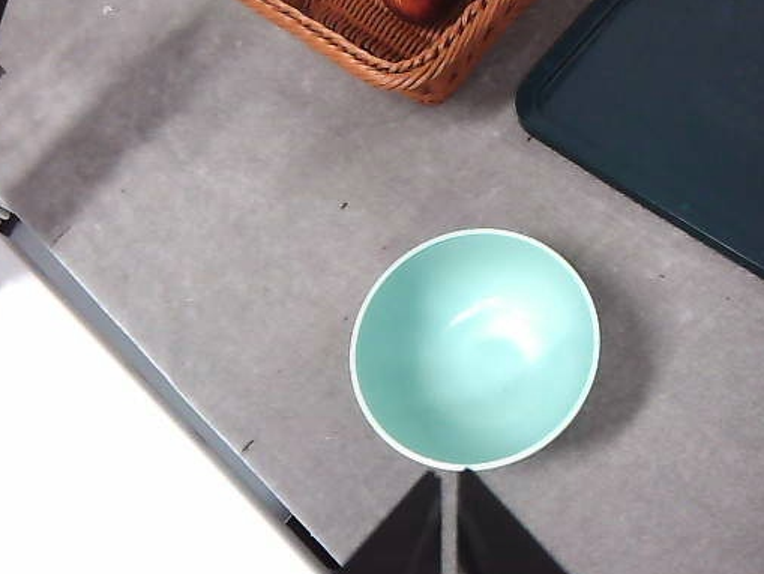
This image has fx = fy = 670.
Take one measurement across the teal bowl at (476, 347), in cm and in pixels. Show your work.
Real size ~ 12.2 cm
Opposite edges: (350, 349), (598, 349)
Size in pixels = 598 - 350 = 248 px
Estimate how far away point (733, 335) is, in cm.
34.5
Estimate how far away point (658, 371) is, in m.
0.35
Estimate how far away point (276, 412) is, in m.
0.39
